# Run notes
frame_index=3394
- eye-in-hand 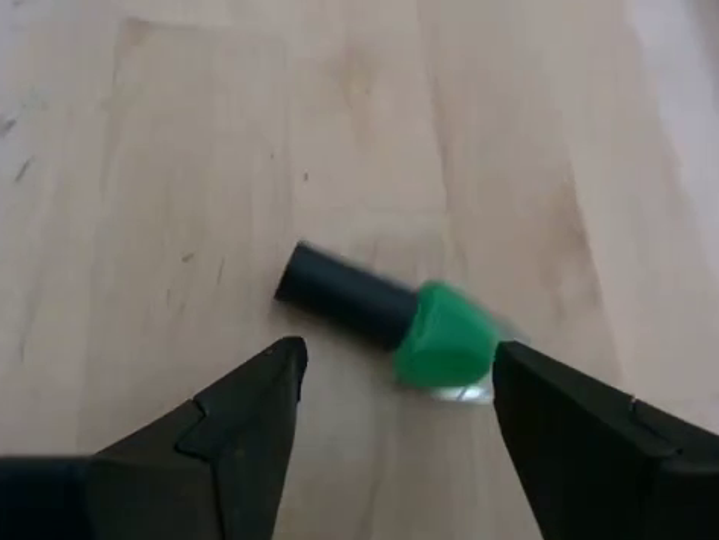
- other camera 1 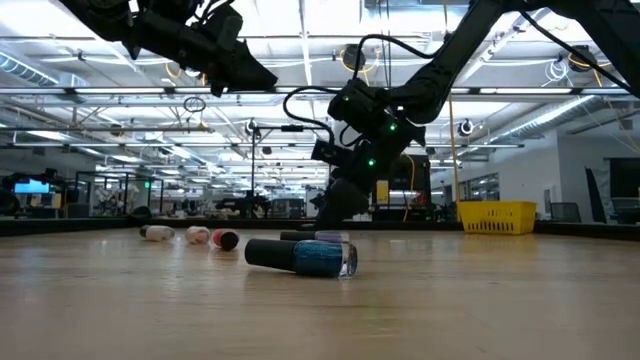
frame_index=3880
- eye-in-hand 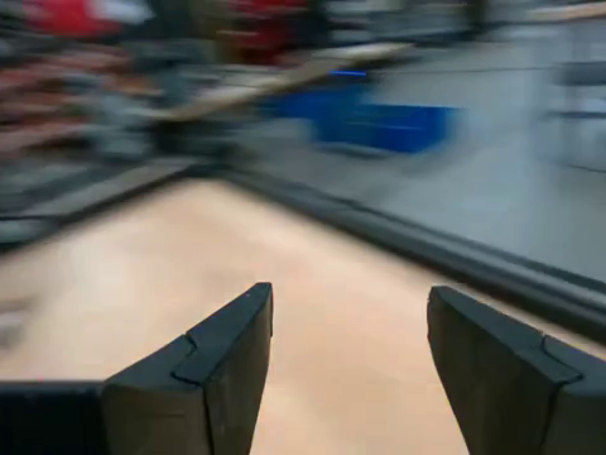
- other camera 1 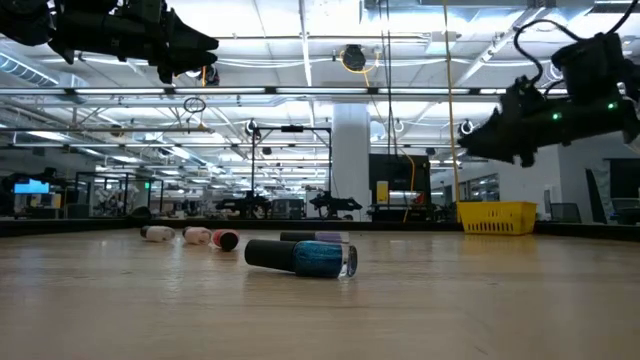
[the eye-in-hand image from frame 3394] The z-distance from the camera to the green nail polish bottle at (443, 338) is 11.7 centimeters.
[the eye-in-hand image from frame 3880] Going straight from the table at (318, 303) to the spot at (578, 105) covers 286.2 centimeters.
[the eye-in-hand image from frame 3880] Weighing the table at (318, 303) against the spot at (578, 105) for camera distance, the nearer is the table at (318, 303).
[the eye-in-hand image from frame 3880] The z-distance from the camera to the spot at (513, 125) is 311.4 centimeters.
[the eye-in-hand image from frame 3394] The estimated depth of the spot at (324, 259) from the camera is 12.0 centimeters.
